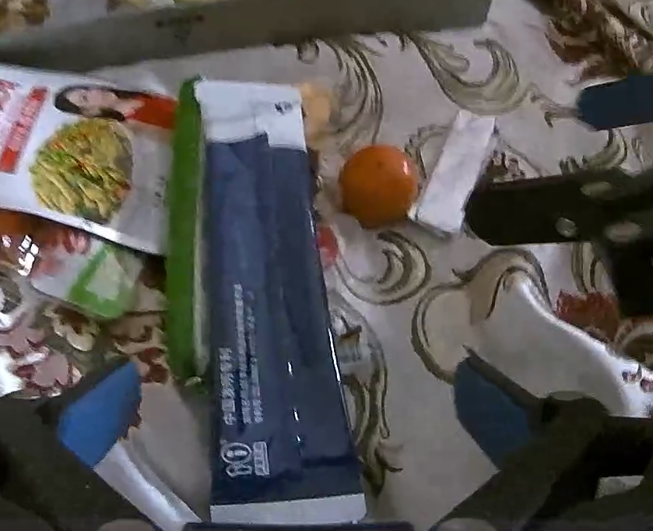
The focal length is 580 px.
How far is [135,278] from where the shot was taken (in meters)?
0.20

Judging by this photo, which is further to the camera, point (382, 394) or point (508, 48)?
point (508, 48)

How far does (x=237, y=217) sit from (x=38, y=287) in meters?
0.07

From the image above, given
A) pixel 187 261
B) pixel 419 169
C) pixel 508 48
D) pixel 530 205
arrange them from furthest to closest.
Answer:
pixel 508 48 > pixel 419 169 > pixel 187 261 > pixel 530 205

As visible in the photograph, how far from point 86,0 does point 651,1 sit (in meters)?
0.37

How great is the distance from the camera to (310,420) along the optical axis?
0.17m

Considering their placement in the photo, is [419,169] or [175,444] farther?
[419,169]

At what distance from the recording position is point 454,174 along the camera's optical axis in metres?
0.26

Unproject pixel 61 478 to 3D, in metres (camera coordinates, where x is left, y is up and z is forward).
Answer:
(0.036, -0.030, 0.070)

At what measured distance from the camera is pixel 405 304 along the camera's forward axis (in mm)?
222

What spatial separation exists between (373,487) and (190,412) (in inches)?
2.50

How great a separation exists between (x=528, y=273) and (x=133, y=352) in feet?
0.47

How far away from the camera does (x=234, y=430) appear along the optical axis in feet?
0.55

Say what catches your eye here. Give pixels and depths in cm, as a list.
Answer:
- white bean-snack bag [4, 149]: 19.2 cm
- grey tray [331, 12]: 28.2 cm
- long dark blue packet [276, 312]: 18.8 cm

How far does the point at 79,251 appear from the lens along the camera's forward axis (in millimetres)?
193

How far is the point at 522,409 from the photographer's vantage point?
10.7cm

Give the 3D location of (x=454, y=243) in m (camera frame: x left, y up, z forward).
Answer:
(-0.054, 0.009, 0.243)

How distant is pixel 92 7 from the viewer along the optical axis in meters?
0.27
